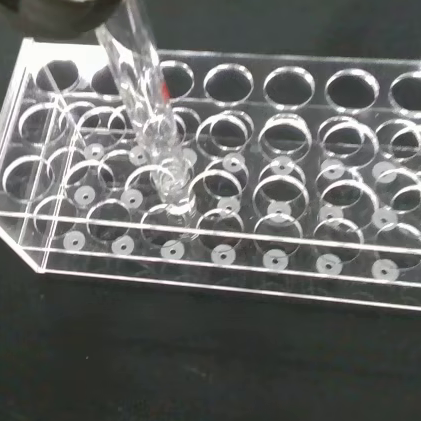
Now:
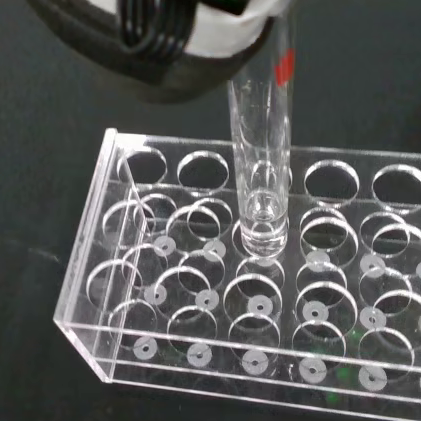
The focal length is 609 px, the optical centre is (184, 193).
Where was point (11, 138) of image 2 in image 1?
out of view
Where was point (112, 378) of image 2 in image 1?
[45, 268]
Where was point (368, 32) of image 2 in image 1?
out of view
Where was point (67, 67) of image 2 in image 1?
out of view
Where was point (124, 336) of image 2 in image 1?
[56, 232]
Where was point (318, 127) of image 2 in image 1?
[242, 38]
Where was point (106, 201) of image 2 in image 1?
[23, 106]
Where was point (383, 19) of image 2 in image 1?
out of view
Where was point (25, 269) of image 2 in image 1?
out of view
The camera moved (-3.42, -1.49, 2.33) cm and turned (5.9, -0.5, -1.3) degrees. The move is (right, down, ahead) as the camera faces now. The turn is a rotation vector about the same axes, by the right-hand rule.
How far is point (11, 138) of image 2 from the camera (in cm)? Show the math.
In image 1: out of view, so can't triangulate
Depth by eye ≈ 34.1 cm
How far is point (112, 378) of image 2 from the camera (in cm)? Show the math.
In image 1: (45, 268)
Lens distortion: small
Corrected for the turn = (45, 268) rotated by (-5.9, 0.5, 1.3) degrees = (46, 329)
Parallax in x = 46 - 112 = -66 px
Pixels from centre = 46 - 184 = -138 px
Depth = (focal length · move right - pixels from centre · move ahead) / parallax = (609 · (-3.42) - (-138) · 2.33) / (-66) = (-2082.78 - (-321.54)) / (-66) = -1761.24 / (-66) = 26.7 cm
